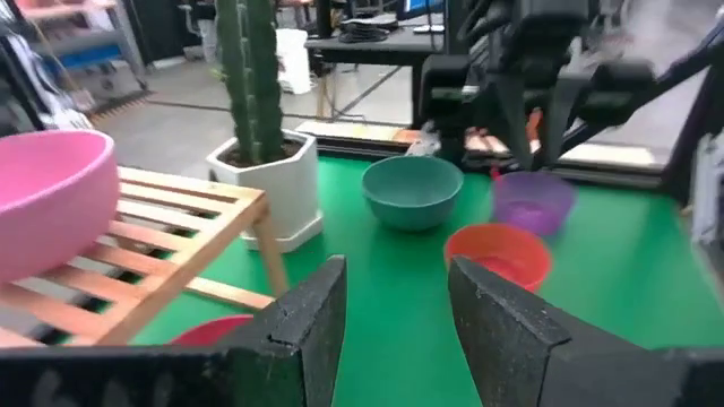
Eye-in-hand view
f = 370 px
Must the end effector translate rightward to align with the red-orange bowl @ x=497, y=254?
Yes
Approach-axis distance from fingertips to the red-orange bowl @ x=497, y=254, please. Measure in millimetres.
About 348 mm.
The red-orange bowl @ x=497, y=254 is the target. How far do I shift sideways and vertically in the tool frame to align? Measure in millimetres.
Right by 167 mm, then down by 174 mm.
